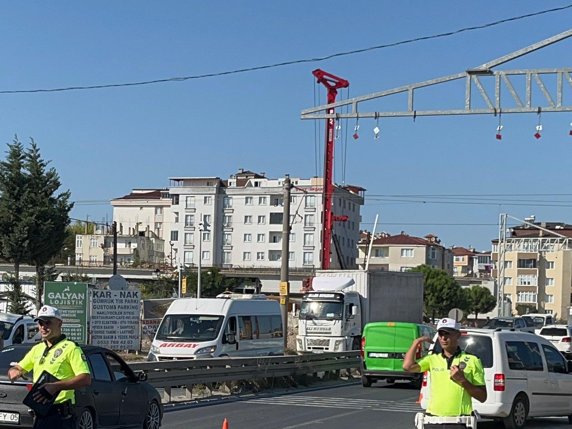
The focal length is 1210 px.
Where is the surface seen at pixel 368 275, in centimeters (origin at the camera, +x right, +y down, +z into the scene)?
(273, 204, 4050)

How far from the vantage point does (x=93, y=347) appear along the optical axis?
17585 mm

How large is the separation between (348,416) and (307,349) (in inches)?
580

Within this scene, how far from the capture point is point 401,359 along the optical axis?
1313 inches

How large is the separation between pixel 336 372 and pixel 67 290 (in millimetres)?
12756

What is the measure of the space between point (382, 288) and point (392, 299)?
1054mm

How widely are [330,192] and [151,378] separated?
5408 centimetres

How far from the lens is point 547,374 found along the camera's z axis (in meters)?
22.7

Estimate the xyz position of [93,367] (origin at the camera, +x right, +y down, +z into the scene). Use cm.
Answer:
(-277, 219, 1704)

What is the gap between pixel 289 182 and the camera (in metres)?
54.5

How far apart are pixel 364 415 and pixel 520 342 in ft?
12.0

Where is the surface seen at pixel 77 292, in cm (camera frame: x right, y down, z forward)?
(-466, 175, 2663)

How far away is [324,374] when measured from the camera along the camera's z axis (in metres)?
36.3

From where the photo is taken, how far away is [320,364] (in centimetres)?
3474

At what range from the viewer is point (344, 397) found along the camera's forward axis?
96.9ft

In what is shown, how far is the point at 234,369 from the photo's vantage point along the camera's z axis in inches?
1159

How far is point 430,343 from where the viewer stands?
1110 centimetres
